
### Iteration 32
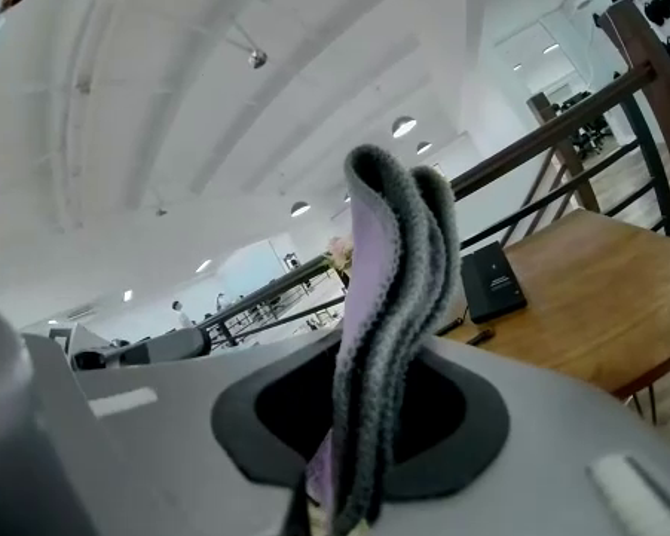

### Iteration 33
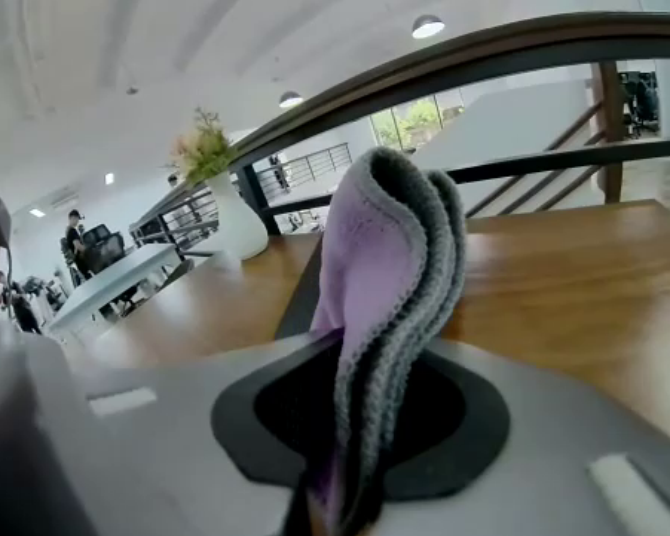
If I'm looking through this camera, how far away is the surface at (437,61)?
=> The camera is separated from the surface at (437,61) by 25 centimeters.
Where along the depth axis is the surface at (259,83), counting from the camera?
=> Along the camera's viewing axis, the surface at (259,83) is 486 centimeters out.
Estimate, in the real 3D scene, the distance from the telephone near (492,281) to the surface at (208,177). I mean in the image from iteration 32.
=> The distance of the telephone near (492,281) from the surface at (208,177) is about 586 centimeters.
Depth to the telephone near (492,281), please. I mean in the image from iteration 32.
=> Looking through the camera, the telephone near (492,281) is about 49 centimeters away.
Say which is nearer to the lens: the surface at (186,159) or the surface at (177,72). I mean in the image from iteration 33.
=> Between the surface at (186,159) and the surface at (177,72), the one that comes first in depth is the surface at (186,159).
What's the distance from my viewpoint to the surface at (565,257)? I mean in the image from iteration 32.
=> Measured from the camera, the surface at (565,257) is 43 centimeters away.
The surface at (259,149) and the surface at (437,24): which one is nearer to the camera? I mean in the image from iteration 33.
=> Measured from the camera, the closer of the surface at (259,149) and the surface at (437,24) is the surface at (259,149).
